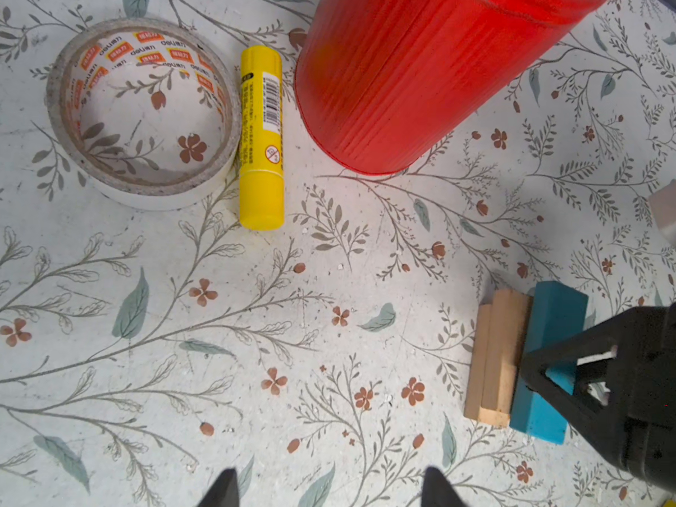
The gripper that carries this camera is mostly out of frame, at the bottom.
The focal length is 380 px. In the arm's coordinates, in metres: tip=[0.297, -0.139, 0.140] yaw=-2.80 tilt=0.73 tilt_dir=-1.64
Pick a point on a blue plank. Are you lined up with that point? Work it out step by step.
Blue plank: pixel (558, 308)
Spot straight below the gripper: (248, 416)
Error right in the picture ≈ 0.185 m
Error up in the picture ≈ 0.058 m
Picture right, in the arm's axes = (cos(yaw), sin(yaw)) = (cos(-2.80), sin(-2.80)) = (-0.942, -0.335)
Picture up, in the arm's axes = (-sin(yaw), cos(yaw)) = (0.335, -0.942)
Move = error right * picture right + error up * picture up = 0.185 * (-0.942, -0.335) + 0.058 * (0.335, -0.942) = (-0.155, -0.117) m
Goal = tip + move = (0.297, -0.139) + (-0.155, -0.117) = (0.142, -0.256) m
Length of the move = sqrt((-0.155)^2 + (-0.117)^2) = 0.194 m
Lined up (within 0.02 m)? 0.194 >= 0.02, so no
